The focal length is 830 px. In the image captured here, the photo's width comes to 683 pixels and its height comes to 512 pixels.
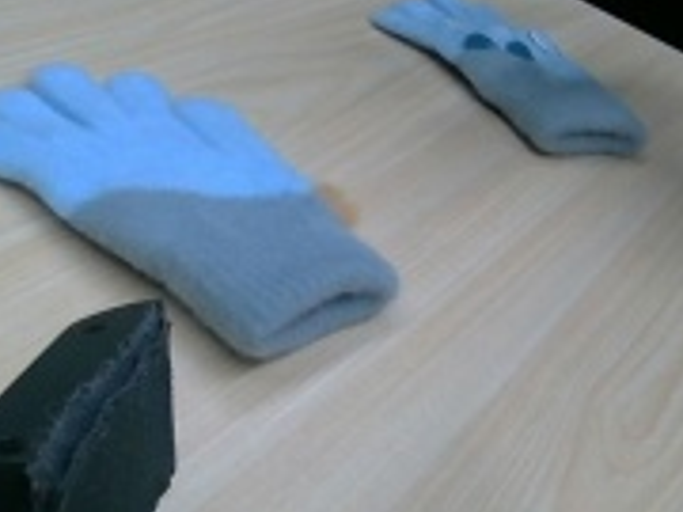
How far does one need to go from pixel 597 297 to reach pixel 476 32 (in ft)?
0.508

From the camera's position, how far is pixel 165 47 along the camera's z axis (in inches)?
12.53

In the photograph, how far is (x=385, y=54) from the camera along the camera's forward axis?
362 millimetres

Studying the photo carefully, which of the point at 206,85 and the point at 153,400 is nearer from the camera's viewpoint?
the point at 153,400

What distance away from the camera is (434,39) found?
36.8 cm

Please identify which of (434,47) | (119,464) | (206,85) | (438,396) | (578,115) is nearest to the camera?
(119,464)

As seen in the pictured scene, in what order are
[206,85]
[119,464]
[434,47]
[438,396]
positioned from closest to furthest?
[119,464] < [438,396] < [206,85] < [434,47]

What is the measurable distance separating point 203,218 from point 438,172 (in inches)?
4.27

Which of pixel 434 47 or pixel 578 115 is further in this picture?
pixel 434 47

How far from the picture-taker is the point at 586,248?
0.936 ft

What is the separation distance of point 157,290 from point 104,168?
4.2 centimetres

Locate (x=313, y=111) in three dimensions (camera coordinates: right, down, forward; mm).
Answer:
(-10, -53, 310)

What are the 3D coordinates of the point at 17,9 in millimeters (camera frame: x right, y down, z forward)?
(-119, -90, 311)

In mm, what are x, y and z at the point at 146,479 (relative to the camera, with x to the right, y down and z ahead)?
(-22, 25, 90)

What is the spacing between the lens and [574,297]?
26.2cm

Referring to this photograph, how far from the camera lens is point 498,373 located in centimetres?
22.6

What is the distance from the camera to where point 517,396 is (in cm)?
22.1

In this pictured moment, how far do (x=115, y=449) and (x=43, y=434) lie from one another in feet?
0.043

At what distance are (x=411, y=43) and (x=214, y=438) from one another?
0.241 m

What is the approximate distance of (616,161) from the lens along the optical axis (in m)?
0.340

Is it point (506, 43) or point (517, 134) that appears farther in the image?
point (506, 43)

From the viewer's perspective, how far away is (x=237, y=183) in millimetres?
245

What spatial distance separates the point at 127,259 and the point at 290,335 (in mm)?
47
